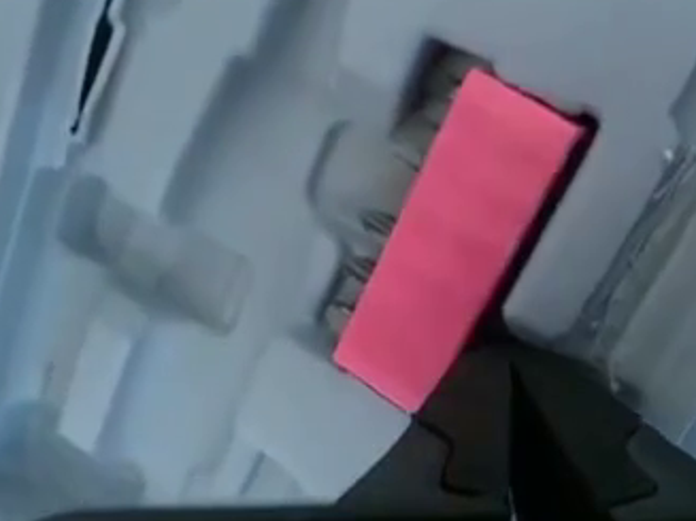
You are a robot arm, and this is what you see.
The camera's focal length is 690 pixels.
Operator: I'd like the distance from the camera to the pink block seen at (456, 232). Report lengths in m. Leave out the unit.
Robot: 0.09
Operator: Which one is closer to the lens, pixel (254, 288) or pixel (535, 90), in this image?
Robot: pixel (535, 90)
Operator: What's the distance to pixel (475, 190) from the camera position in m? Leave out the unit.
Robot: 0.09
